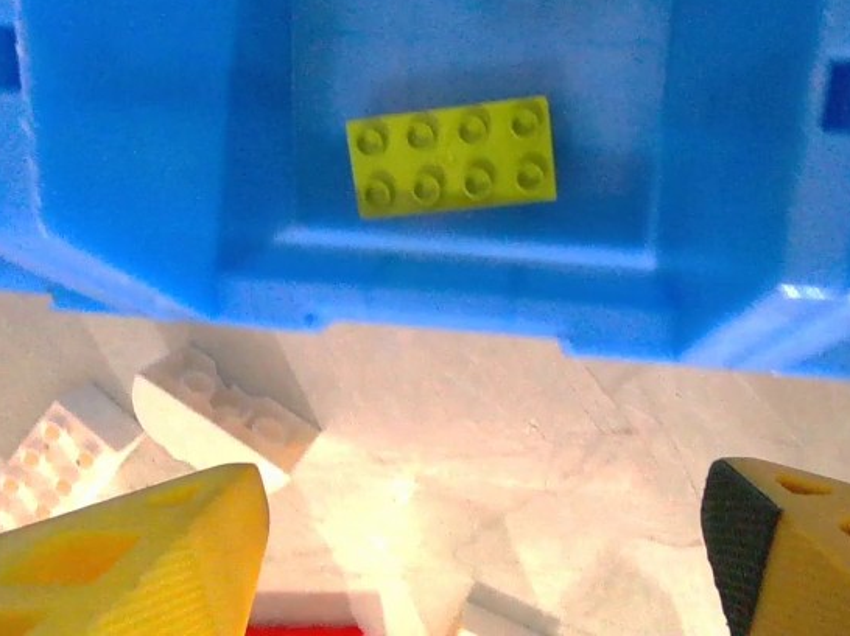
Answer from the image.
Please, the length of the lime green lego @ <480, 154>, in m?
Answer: around 0.063m
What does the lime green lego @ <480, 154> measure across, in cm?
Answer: around 3.1cm
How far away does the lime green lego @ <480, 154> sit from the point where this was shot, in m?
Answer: around 0.189m
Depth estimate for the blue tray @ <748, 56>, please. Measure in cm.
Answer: around 12.6cm
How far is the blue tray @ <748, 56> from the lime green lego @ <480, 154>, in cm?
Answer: around 8.4cm
